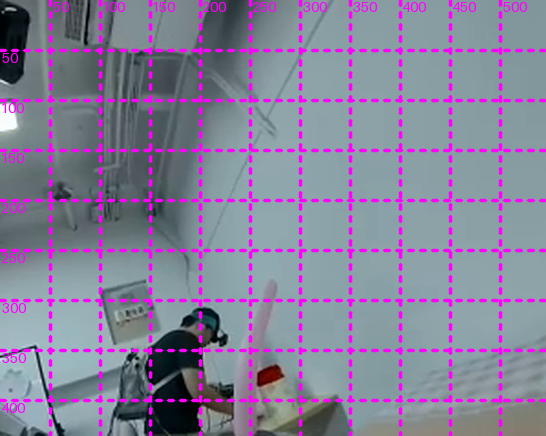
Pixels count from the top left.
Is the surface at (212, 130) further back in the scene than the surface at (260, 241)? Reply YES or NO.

YES

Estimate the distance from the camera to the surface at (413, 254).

Approximately 0.92 meters.

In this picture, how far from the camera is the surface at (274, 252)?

It's 1.57 meters away.

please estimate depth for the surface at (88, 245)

I'd say 2.46 meters.

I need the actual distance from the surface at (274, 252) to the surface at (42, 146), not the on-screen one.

~2.22 meters

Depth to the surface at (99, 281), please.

2.29 meters or so.

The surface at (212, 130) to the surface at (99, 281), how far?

~1.73 meters

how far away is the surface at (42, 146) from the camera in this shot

That's 2.02 meters.

